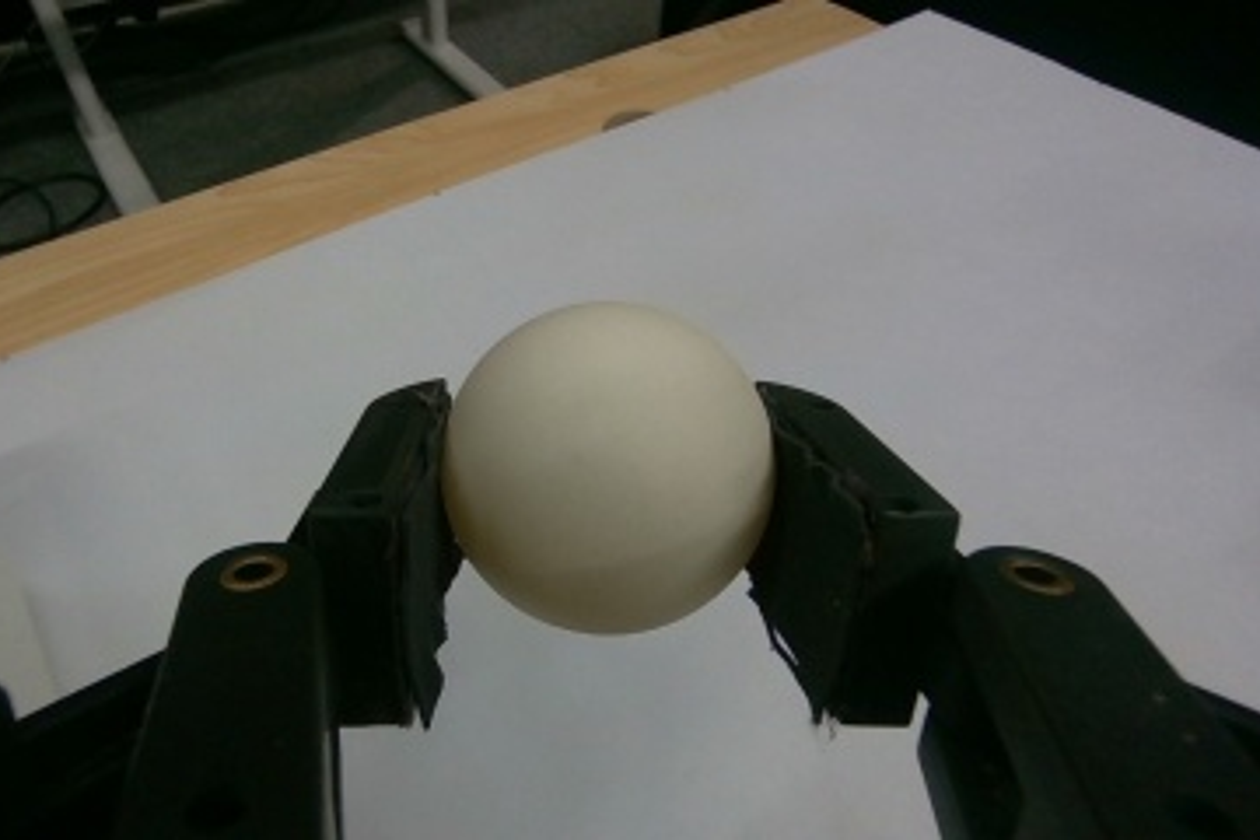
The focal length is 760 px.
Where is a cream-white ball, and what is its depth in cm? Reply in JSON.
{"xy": [607, 467], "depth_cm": 7.2}
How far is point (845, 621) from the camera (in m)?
0.07
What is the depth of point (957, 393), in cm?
29.9
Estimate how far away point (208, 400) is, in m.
0.29
